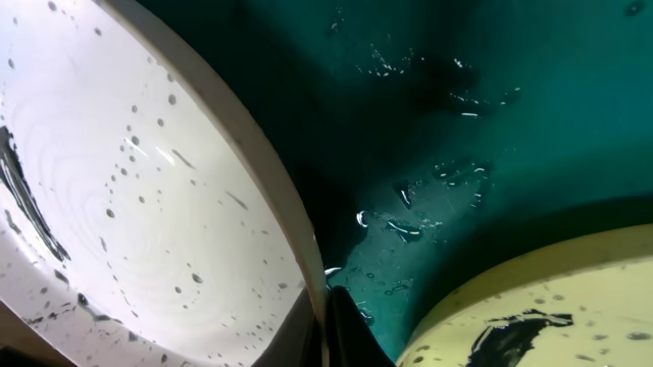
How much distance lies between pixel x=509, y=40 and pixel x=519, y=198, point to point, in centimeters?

4.3 cm.

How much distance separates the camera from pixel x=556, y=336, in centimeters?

10.9 cm.

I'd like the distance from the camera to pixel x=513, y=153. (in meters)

0.087 m.

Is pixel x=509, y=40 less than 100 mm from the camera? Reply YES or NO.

YES.

